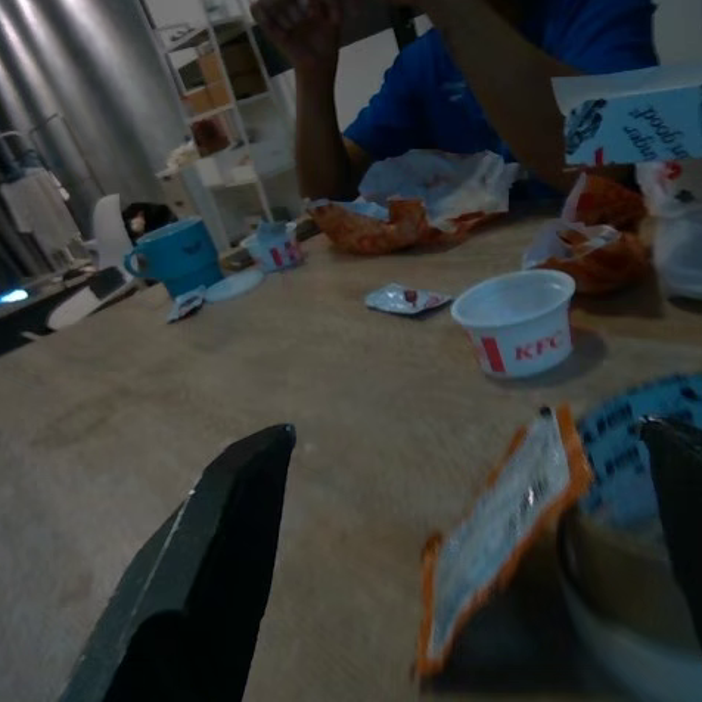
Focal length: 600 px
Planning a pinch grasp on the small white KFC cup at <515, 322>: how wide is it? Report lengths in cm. 5.5 cm
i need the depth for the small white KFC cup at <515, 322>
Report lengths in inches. 12.1 in
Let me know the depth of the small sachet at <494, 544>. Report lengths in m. 0.175 m
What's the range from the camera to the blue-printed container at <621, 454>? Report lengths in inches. 7.3 in
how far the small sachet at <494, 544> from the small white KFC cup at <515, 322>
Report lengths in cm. 15.2 cm
